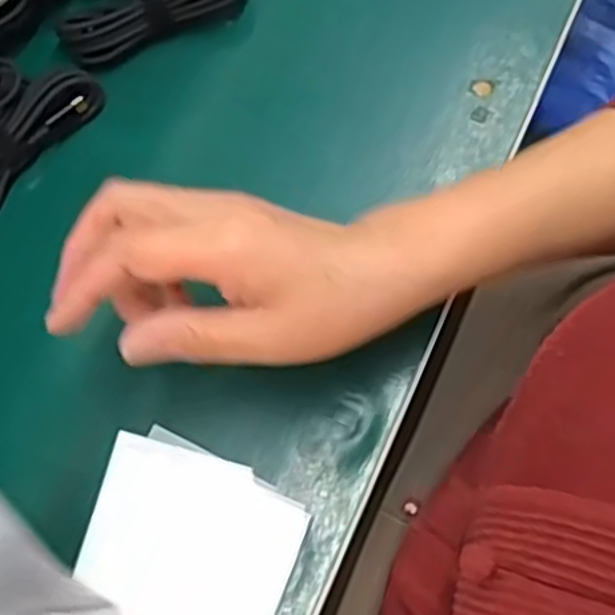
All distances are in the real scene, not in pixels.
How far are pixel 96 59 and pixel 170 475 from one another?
0.241m

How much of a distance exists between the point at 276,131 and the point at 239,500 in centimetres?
20.6

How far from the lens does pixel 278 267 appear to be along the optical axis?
0.317 m

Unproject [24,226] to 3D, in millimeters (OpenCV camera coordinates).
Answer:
(-168, -48, 482)

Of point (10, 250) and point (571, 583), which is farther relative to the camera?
point (10, 250)

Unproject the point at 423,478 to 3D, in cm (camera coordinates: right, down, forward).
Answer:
(6.9, 10.2, 51.0)

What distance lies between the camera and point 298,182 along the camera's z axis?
46.8 centimetres

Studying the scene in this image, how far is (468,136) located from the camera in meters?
0.453

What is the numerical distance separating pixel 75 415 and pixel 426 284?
0.242m

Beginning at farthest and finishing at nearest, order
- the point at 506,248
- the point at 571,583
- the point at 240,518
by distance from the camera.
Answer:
the point at 240,518 > the point at 506,248 > the point at 571,583

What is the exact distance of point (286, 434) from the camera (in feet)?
1.356

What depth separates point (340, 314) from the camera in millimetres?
336

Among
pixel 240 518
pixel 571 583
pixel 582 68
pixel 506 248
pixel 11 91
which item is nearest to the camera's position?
pixel 571 583

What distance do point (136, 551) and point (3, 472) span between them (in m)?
0.123

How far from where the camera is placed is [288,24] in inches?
19.22

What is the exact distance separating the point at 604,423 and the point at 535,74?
0.258m

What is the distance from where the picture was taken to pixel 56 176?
0.474 m

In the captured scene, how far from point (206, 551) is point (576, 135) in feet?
0.854

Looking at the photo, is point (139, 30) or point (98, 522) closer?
point (98, 522)

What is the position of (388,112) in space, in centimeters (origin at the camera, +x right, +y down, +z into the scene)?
(4.5, -10.9, 46.9)

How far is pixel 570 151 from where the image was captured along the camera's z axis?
0.385m

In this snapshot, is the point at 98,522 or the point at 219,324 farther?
the point at 98,522

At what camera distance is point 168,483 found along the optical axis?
405mm
